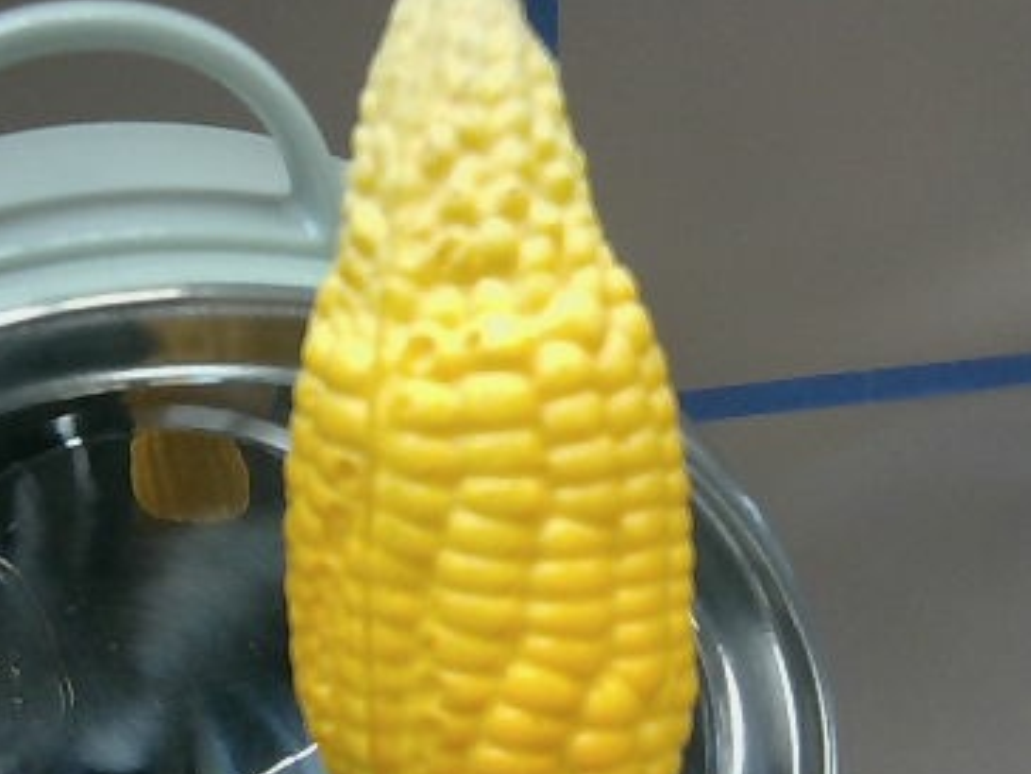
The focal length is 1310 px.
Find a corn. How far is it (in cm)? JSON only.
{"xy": [488, 548], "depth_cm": 12.5}
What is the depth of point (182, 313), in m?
0.183
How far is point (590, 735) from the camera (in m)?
0.130
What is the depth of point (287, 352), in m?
0.193
